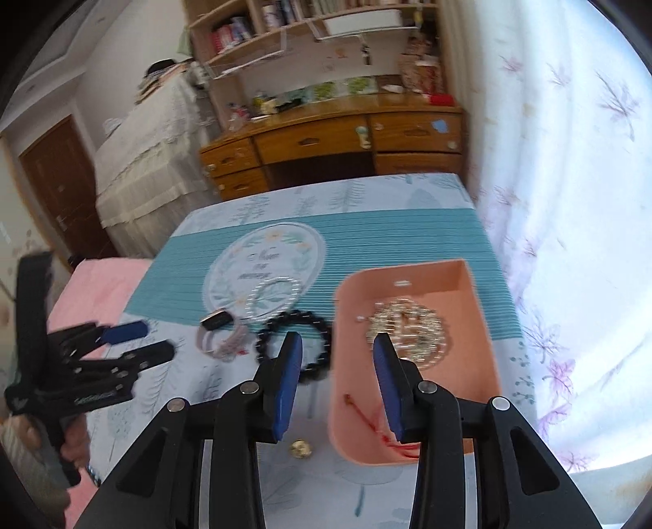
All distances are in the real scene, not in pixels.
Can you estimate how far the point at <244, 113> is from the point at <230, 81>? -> 27.8cm
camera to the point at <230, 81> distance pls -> 104.7cm
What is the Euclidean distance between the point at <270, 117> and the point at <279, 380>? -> 136.1cm
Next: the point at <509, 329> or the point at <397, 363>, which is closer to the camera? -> the point at <397, 363>
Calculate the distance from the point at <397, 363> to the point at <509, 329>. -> 20.0cm
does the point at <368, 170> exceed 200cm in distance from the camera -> no
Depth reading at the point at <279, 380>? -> 8.2cm
